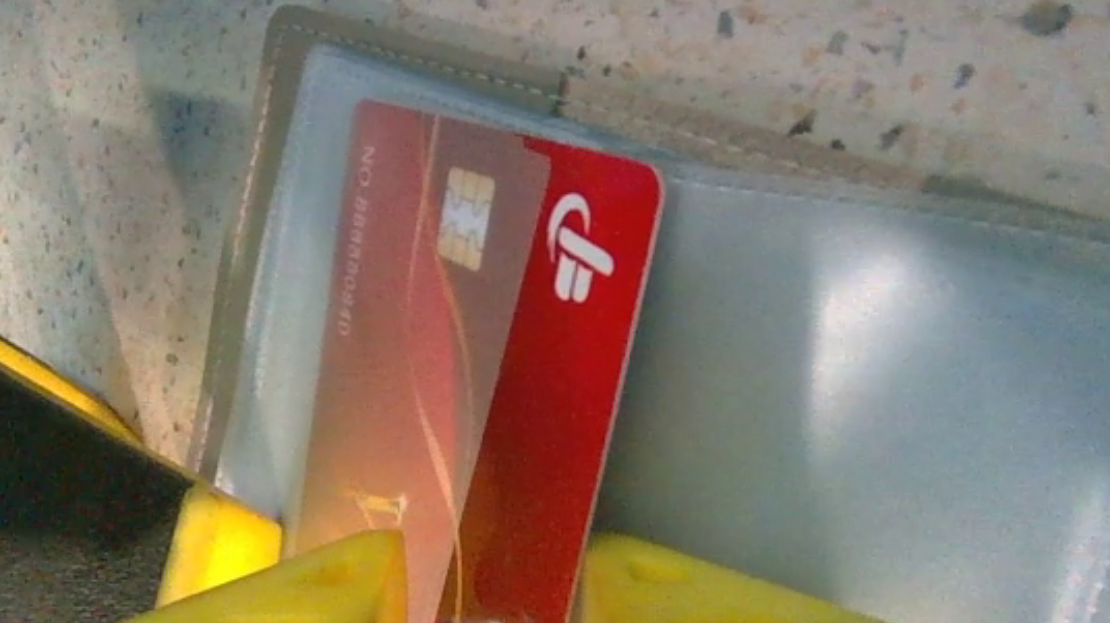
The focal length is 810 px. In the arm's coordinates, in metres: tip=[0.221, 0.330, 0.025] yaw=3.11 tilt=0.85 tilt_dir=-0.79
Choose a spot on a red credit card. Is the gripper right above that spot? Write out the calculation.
Red credit card: pixel (506, 367)
Spot straight below the gripper: (497, 568)
Error right in the image ~ 0.002 m
Error up in the image ~ 0.024 m
Image right, in the arm's axes = (cos(yaw), sin(yaw)) = (cos(3.11), sin(3.11)) = (-1.000, 0.032)
Image up, in the arm's axes = (-sin(yaw), cos(yaw)) = (-0.032, -1.000)
Move = error right * image right + error up * image up = 0.002 * (-1.000, 0.032) + 0.024 * (-0.032, -1.000) = (-0.003, -0.024) m
Goal = tip + move = (0.221, 0.330) + (-0.003, -0.024) = (0.218, 0.306) m
Length of the move = sqrt((-0.003)**2 + (-0.024)**2) = 0.024 m
Lined up (within 0.02 m)? 0.024 >= 0.02, so no
